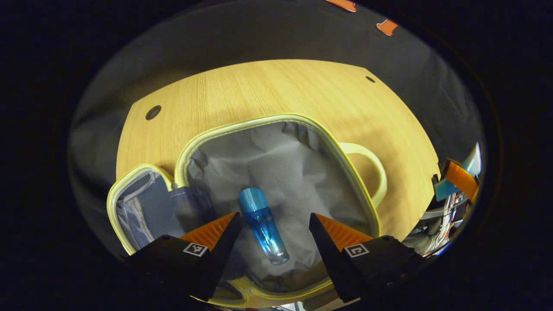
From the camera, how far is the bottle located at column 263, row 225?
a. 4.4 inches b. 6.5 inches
b
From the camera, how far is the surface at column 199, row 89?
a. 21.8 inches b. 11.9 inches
b
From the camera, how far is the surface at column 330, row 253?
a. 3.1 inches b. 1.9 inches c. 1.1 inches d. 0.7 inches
a
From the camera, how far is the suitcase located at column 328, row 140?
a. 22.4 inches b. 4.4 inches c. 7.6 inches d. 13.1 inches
c
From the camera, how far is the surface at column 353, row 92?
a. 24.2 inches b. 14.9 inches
b
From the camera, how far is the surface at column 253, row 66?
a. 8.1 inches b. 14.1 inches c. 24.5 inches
b
